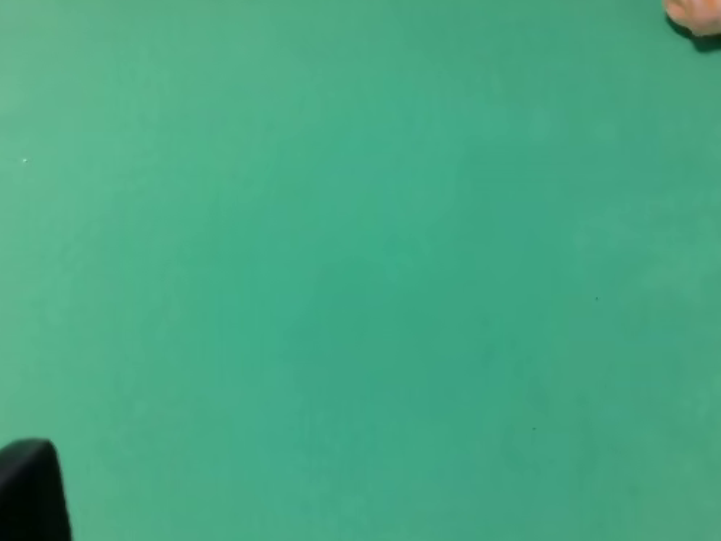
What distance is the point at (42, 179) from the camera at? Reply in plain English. 433 millimeters.
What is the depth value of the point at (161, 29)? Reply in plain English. Close to 485 millimeters.
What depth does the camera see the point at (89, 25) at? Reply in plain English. Roughly 487 millimeters.
